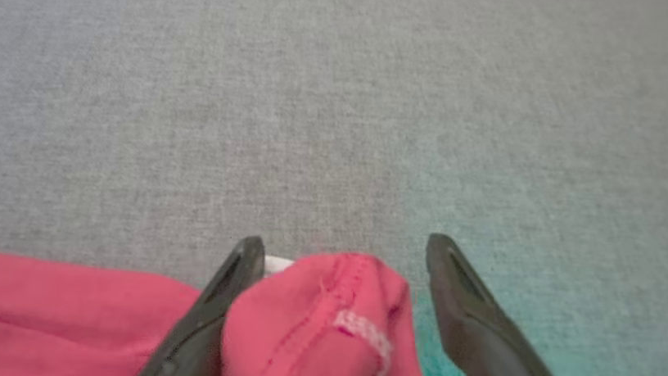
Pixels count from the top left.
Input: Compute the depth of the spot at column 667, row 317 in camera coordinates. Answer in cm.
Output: 11 centimeters
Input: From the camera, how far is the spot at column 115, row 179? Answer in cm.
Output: 12 centimeters
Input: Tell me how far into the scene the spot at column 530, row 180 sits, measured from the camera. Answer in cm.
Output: 13 centimeters
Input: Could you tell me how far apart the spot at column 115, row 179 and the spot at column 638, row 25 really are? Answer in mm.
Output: 235 millimeters
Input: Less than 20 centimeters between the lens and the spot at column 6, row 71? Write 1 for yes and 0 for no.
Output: 1
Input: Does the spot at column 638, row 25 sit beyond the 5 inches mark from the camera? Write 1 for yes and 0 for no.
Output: 1
